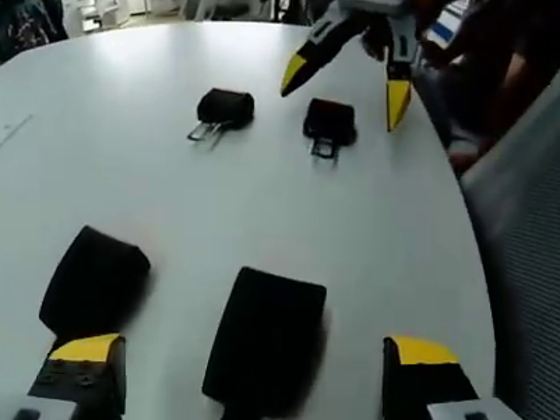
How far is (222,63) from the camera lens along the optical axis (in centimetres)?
40.3

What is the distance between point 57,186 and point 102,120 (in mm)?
112

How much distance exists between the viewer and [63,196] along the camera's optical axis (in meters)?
0.216

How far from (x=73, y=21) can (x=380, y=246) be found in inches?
155.46

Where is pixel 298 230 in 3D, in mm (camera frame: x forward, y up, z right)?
(210, -15, 13)

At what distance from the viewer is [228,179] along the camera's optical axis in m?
0.239

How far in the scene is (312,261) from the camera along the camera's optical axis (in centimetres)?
19.5

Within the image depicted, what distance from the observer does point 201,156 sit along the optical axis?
25.7 cm

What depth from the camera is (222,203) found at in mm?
223

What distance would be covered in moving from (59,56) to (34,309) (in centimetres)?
67.0

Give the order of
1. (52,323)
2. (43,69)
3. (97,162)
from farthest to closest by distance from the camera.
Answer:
1. (43,69)
2. (97,162)
3. (52,323)

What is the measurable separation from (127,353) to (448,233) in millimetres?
246

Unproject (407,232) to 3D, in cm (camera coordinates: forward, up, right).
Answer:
(21.4, -1.8, 9.8)

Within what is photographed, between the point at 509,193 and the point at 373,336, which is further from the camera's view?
the point at 509,193

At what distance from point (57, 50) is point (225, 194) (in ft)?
2.441

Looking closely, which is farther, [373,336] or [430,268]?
[430,268]

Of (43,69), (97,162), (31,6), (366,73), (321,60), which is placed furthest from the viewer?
(31,6)

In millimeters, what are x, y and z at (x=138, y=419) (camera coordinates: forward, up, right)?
(118, -116, -73)

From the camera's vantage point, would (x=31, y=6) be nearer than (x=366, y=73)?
No

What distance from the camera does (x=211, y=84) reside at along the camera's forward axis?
1.157 ft

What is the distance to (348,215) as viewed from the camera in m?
0.222

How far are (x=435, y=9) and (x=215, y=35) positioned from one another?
422mm

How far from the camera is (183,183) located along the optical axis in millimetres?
234
